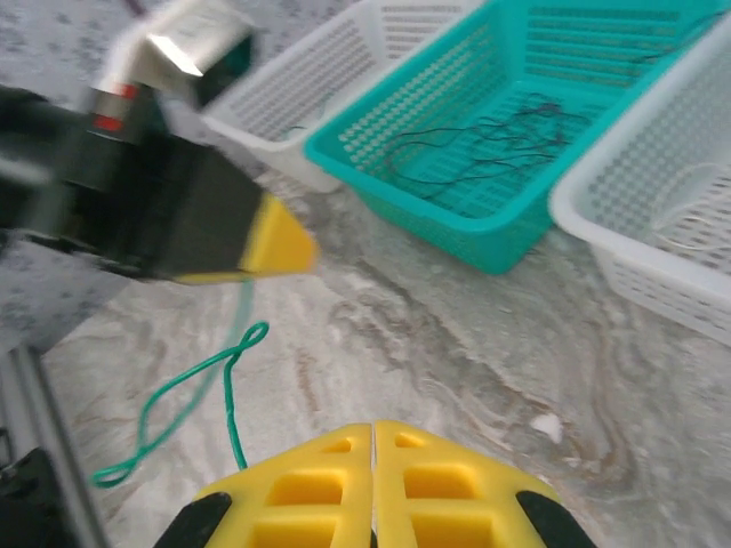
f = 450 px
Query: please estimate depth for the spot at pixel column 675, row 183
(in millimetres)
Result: 374 mm.
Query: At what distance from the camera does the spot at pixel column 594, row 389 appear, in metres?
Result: 0.316 m.
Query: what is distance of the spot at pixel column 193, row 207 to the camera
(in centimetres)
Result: 17.9 cm.
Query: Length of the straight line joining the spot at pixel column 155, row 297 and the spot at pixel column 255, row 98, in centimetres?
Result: 32.6 cm.
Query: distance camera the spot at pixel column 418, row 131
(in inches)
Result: 21.2 in.
